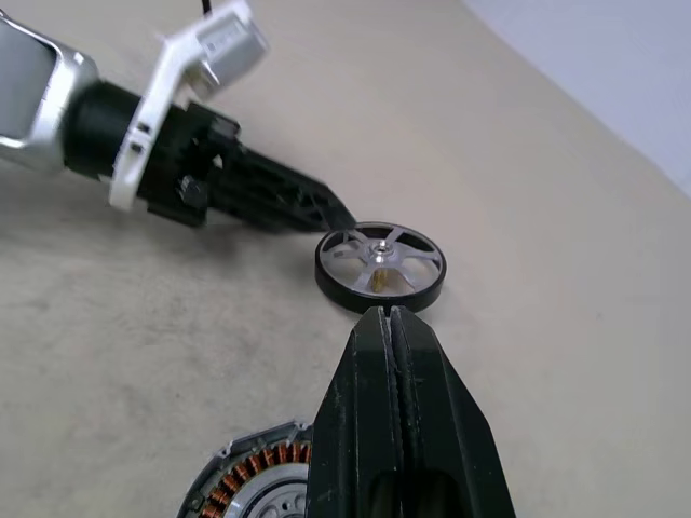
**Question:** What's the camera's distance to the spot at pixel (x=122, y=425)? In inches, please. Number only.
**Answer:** 7.1

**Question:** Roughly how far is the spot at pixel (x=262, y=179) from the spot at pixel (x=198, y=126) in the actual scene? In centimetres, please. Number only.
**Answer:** 4.0

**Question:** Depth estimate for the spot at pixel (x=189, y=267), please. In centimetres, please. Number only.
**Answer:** 23.9

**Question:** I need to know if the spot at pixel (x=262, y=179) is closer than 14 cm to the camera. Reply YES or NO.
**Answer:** NO

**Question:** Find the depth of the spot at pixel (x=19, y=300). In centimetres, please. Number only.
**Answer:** 20.5

